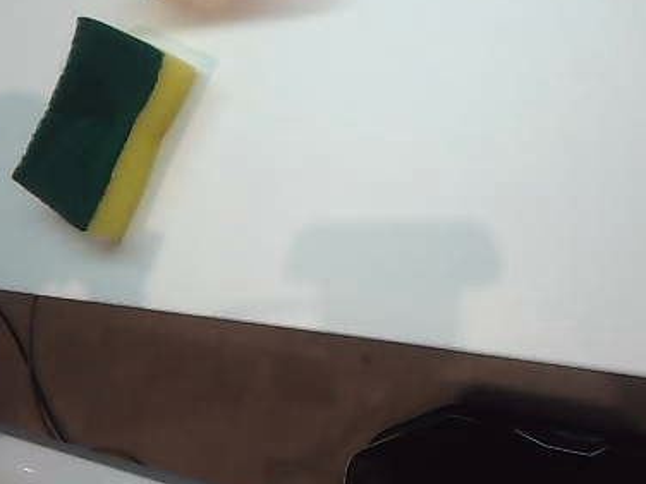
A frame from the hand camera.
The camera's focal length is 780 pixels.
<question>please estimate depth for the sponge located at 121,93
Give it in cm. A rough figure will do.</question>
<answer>41</answer>
